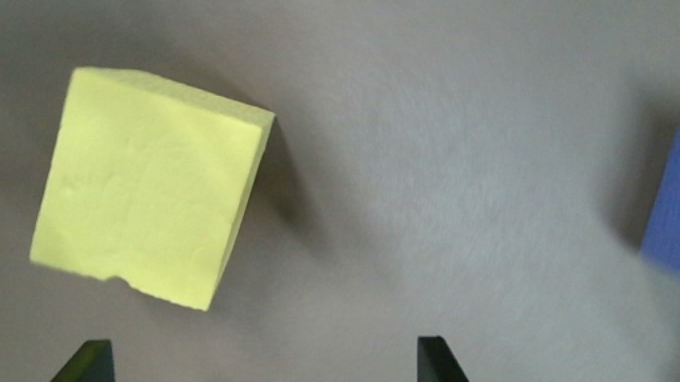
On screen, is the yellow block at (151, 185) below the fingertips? no
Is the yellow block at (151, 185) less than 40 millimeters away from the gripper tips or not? no
